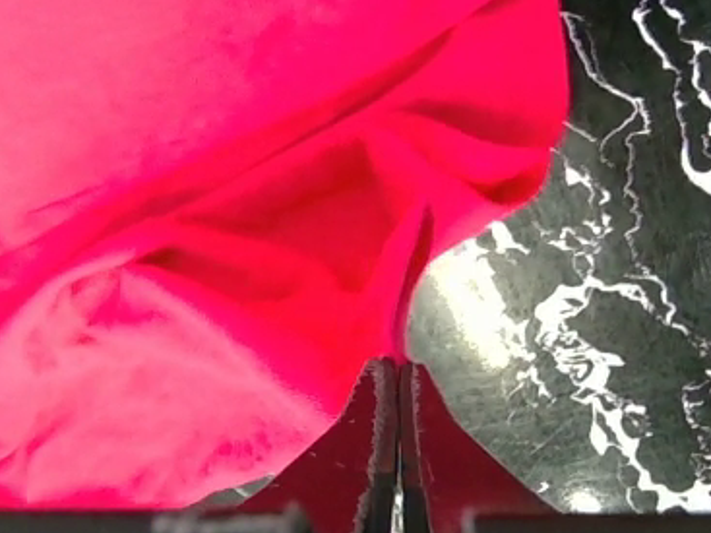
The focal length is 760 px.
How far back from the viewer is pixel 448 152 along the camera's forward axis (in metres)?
0.277

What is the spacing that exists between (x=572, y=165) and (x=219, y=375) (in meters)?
0.197

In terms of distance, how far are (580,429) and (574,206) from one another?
0.105 m

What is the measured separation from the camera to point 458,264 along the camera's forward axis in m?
0.305

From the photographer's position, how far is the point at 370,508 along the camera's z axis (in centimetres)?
8.0

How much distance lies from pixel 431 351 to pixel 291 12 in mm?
150

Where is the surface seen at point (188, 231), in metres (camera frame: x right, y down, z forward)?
(-0.069, -0.014, 0.323)

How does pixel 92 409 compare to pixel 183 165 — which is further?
pixel 92 409

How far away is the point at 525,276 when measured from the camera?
0.975 ft

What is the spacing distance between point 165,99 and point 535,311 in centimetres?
16.9

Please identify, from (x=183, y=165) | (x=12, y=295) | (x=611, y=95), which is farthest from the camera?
(x=12, y=295)

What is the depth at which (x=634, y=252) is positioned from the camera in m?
0.278

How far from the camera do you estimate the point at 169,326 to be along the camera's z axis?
0.360 meters

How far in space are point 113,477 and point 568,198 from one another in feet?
0.995

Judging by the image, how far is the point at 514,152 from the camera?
0.270 metres

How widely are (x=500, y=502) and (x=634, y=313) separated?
0.750ft

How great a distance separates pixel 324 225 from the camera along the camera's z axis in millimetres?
315

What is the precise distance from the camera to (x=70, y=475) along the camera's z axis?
0.444 metres

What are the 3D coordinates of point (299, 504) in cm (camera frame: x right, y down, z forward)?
(-0.6, 2.6, 8.1)

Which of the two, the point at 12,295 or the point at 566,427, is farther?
the point at 12,295

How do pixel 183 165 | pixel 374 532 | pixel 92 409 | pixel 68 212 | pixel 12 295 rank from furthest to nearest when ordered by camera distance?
pixel 92 409, pixel 12 295, pixel 68 212, pixel 183 165, pixel 374 532

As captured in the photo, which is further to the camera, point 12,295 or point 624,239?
point 12,295

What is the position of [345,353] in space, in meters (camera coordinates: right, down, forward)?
(-0.004, 0.038, 0.327)
